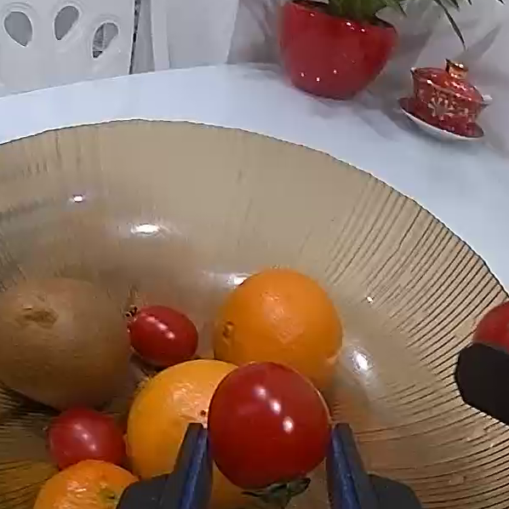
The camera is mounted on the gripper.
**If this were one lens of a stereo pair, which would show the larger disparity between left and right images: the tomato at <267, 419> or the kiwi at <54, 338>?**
The tomato

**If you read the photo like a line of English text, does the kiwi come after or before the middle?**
Before

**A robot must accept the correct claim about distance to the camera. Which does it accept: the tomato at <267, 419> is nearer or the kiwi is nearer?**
The tomato is nearer

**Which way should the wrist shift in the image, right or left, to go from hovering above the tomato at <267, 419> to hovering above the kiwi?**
Left

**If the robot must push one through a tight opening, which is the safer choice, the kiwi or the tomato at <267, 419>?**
The tomato

